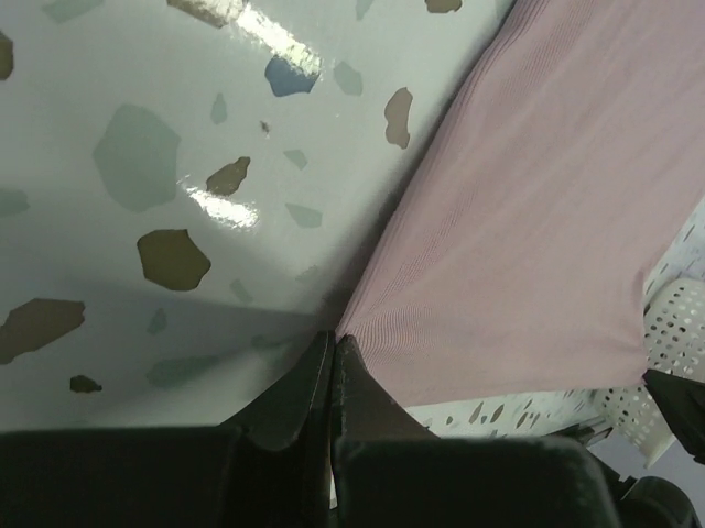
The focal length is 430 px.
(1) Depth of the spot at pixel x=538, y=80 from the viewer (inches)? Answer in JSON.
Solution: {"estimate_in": 6.6}
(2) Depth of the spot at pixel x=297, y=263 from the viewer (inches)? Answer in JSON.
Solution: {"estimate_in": 5.5}
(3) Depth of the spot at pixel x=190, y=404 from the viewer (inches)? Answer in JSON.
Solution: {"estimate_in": 5.5}
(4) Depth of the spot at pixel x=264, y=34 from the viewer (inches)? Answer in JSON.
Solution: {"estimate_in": 3.9}
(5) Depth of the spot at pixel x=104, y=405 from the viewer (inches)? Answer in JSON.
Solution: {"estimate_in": 4.7}
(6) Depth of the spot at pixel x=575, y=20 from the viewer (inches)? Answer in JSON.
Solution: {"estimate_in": 6.4}
